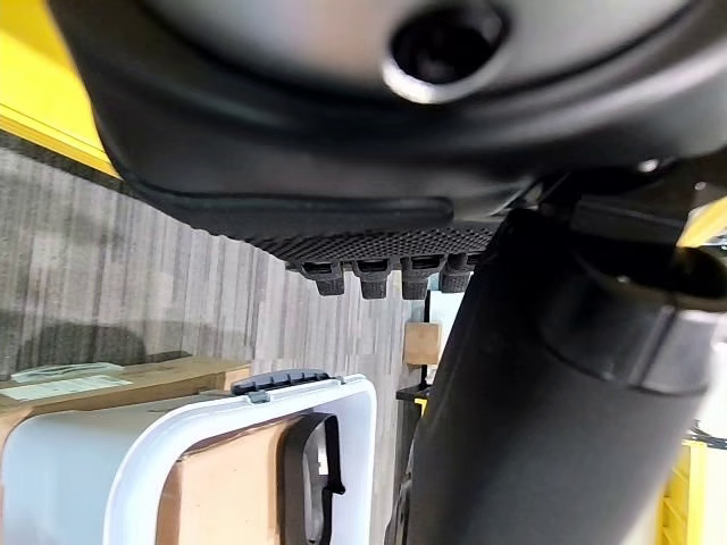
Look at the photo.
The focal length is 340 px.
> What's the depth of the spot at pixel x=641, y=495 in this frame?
2.4in
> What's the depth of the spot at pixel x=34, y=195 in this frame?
21.0in
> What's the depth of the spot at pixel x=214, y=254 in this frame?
33.1in
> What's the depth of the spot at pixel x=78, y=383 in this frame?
19.1in
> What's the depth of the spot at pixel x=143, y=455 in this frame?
10.2in
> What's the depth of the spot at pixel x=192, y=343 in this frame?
31.6in
